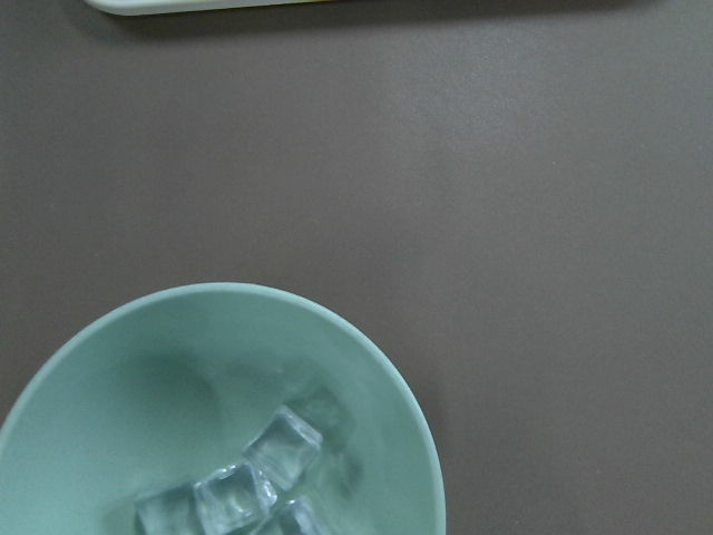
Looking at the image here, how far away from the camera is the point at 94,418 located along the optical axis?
0.576ft

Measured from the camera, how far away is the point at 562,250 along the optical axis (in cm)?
22.6

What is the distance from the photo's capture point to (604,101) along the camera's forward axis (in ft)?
0.790

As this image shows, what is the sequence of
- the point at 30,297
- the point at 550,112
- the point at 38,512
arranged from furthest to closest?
the point at 550,112 → the point at 30,297 → the point at 38,512

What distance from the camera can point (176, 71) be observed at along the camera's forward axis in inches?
9.36

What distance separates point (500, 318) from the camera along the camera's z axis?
0.722 feet

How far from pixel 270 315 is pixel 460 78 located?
146 mm

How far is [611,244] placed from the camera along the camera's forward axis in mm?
227

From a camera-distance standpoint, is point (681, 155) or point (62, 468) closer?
point (62, 468)

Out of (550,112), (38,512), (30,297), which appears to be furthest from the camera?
(550,112)

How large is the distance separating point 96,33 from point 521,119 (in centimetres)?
20.2

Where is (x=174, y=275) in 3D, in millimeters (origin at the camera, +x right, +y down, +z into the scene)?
(-78, 4, 220)

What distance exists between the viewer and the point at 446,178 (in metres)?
0.231

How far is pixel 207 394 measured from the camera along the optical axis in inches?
7.99

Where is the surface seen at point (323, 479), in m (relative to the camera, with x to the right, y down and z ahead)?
(-0.013, 0.083, 0.201)

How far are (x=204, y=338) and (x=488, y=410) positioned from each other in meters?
0.117

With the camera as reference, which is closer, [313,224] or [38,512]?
[38,512]

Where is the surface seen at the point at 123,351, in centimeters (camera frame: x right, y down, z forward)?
(-7.8, 2.8, 17.1)

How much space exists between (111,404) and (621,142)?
23.9 cm

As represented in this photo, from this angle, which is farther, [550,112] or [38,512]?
[550,112]

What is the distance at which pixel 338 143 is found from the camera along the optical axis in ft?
0.765

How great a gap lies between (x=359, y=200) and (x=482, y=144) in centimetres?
6.3

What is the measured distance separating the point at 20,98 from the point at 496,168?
219mm
